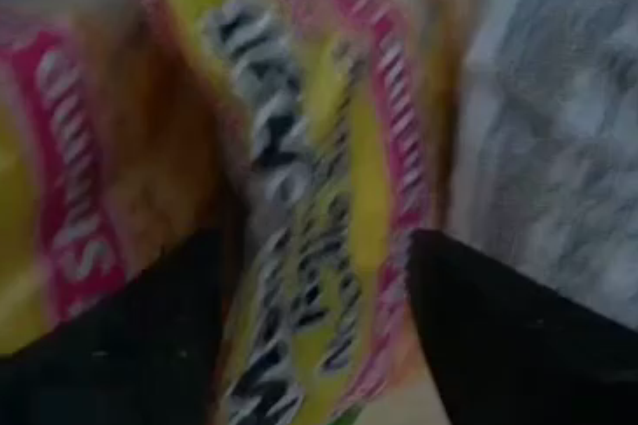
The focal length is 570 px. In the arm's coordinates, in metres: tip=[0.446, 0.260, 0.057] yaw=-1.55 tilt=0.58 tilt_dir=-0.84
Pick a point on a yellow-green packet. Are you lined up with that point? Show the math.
Yellow-green packet: at (299, 188)
Spot straight below the gripper: (314, 253)
Offset right in the picture ≈ -0.006 m
Offset up in the picture ≈ 0.013 m
Picture right, in the arm's axes = (cos(yaw), sin(yaw)) = (cos(-1.55), sin(-1.55)) = (0.021, -1.000)
Picture up, in the arm's axes = (-sin(yaw), cos(yaw)) = (1.000, 0.021)
Move = offset right × picture right + offset up × picture up = -0.006 × (0.021, -1.000) + 0.013 × (1.000, 0.021) = (0.013, 0.006) m
New position = tip + move = (0.446, 0.260) + (0.013, 0.006) = (0.459, 0.266) m
Length of the move = √(0.013² + 0.006²) = 0.014 m
Lined up (within 0.02 m)? 0.014 < 0.02, so yes
